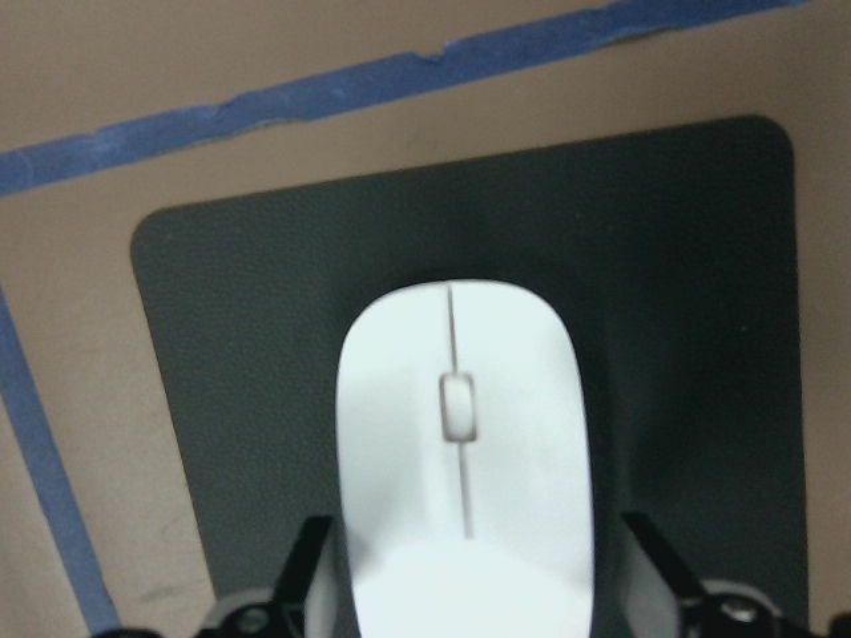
vertical gripper-frame offset to the mouse at (466, 472)?
0.9 inches up.
Quick one: depth of the mouse at (466, 472)?
About 5.7 inches.
